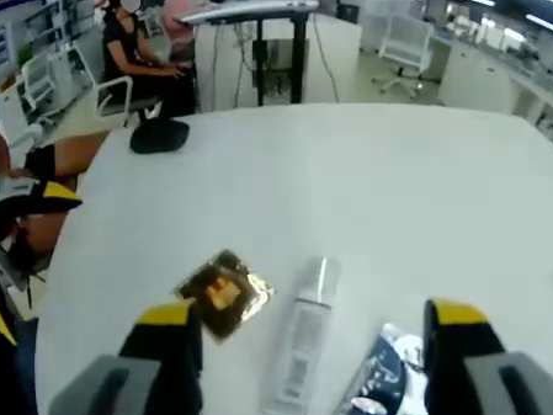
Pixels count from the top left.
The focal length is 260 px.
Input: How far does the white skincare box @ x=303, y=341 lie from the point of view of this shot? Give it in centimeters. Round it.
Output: 15
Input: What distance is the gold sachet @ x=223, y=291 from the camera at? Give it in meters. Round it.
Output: 0.20
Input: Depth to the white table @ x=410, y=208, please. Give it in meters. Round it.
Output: 0.27
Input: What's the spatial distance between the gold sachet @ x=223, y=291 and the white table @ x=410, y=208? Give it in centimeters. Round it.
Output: 22
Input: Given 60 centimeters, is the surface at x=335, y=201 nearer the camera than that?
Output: yes
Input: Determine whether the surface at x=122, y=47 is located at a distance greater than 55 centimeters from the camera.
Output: yes
